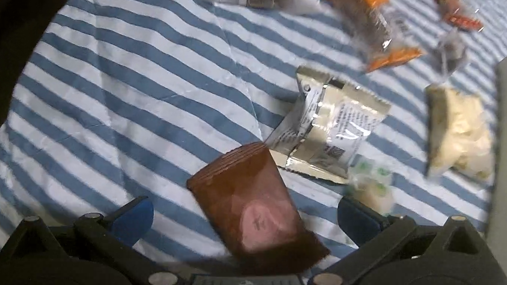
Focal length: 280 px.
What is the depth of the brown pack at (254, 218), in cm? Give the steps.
Physical span ≈ 4.9 cm
Endpoints: (222, 238), (290, 197)
Apparent span = √((290 - 222)² + (238 - 197)²) = 79 px
Distance = focal length × physical span / apparent span = 280 × 4.9 / 79 = 17.4 cm
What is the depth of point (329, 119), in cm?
16.5
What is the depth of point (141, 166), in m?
0.170
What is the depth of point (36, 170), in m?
0.158
